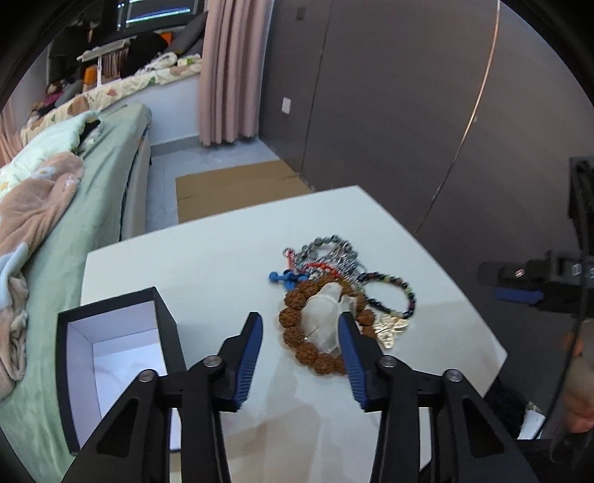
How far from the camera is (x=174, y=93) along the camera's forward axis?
1047 mm

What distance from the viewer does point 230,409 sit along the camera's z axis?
0.063 meters

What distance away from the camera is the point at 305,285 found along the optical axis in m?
0.208

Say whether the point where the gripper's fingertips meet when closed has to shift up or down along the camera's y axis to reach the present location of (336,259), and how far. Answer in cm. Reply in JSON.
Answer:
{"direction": "up", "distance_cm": 3.4}

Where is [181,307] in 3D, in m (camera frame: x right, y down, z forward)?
(-0.113, 0.047, 0.197)

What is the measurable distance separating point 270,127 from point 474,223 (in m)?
1.357

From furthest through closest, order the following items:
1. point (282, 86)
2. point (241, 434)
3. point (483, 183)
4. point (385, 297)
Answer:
1. point (282, 86)
2. point (483, 183)
3. point (385, 297)
4. point (241, 434)

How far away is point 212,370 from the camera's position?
6.9 centimetres

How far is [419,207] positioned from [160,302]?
71.0cm

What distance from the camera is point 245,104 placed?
1270 mm

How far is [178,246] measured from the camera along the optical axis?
0.803 ft

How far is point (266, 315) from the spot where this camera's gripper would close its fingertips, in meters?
0.084

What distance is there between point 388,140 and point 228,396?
79.7cm

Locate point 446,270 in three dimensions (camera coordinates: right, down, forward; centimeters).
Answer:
(45.2, 3.7, 59.8)

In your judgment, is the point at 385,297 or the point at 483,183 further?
the point at 483,183

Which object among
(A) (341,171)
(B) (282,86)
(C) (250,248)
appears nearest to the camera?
(C) (250,248)

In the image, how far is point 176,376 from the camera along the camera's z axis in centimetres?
7.1

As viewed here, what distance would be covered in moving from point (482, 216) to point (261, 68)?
154.3 centimetres

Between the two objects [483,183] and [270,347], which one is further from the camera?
[483,183]

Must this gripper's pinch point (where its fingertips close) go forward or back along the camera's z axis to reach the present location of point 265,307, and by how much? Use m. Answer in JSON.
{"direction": "forward", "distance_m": 0.081}

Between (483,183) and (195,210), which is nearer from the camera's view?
(483,183)

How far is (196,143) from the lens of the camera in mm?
1394

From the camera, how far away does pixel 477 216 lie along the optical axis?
1.512 ft

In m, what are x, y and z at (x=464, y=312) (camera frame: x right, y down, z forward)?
(0.208, 0.068, 0.228)

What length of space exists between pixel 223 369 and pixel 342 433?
136 mm

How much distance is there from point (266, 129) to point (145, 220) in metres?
1.101

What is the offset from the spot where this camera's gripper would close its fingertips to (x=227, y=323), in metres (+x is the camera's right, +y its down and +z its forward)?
(-0.065, 0.024, 0.065)
